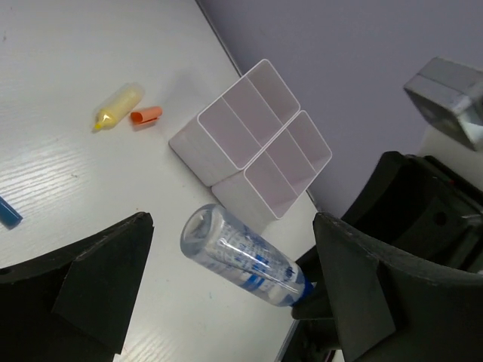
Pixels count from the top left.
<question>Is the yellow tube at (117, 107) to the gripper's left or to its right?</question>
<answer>left</answer>
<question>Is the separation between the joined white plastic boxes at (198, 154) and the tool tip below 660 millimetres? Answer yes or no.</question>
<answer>yes</answer>
